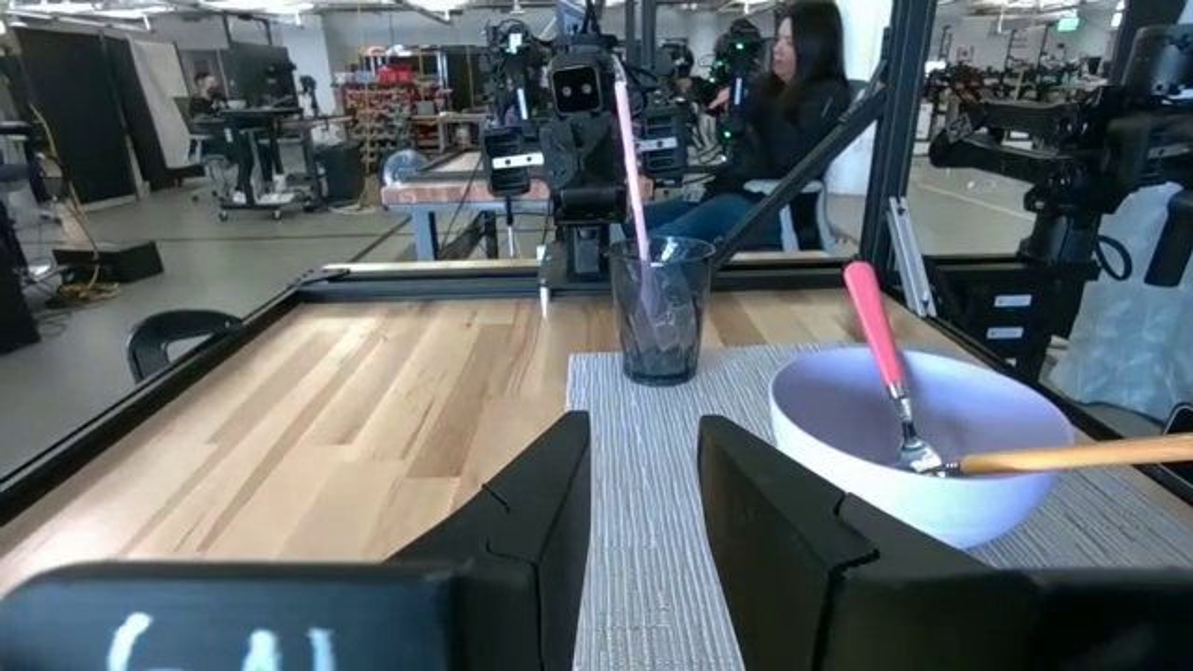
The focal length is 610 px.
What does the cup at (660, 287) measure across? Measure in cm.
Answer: 7.4 cm
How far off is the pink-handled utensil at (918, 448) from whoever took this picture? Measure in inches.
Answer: 13.8 in
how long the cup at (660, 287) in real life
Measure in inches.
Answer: 5.2 in
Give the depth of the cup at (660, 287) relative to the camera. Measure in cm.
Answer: 48.4 cm
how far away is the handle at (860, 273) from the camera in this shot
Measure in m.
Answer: 0.415 m
